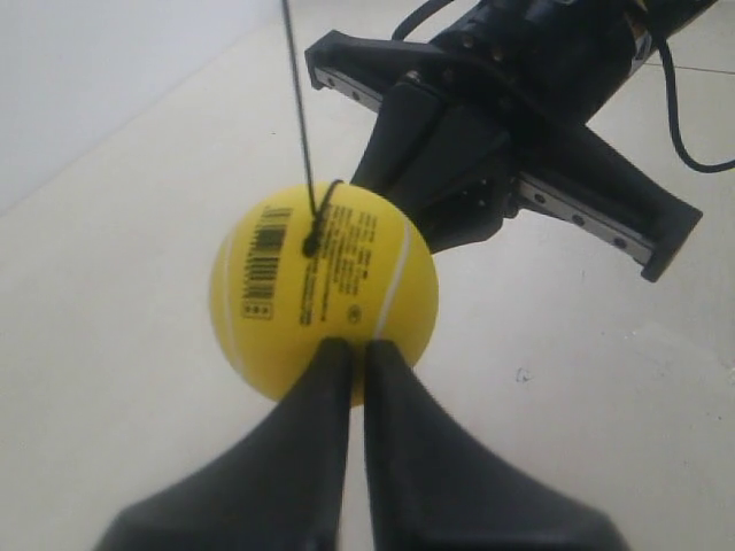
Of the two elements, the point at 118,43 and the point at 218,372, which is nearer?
the point at 218,372

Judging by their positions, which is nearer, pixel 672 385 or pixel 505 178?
pixel 505 178

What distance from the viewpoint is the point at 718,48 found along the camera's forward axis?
71.6 centimetres

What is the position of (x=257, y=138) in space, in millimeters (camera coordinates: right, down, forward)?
(-116, -120, 610)

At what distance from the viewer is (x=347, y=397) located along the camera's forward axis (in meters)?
0.097

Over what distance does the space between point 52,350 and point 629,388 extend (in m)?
0.389

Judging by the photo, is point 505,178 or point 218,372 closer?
point 505,178

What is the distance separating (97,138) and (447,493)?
0.641 m

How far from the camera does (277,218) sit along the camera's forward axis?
13.5cm

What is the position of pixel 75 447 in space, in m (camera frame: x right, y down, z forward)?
(-0.175, 0.119, 0.344)

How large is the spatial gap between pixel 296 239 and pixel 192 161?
1.597 feet

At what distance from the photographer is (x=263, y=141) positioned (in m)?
0.603

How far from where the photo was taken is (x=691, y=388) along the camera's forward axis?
0.356 metres

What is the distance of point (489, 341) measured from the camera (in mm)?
390

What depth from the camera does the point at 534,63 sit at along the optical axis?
0.635ft

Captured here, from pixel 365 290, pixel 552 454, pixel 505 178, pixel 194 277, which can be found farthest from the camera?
pixel 194 277

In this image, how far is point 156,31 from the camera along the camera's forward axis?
0.651m

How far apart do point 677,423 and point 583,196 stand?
23.1cm

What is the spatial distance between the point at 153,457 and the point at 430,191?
257mm

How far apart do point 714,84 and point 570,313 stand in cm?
42.0

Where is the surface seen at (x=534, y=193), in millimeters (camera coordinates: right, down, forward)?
(58, -19, 194)

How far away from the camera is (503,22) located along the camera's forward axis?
0.198 metres

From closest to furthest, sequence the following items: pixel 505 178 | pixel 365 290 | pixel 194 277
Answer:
pixel 365 290 → pixel 505 178 → pixel 194 277
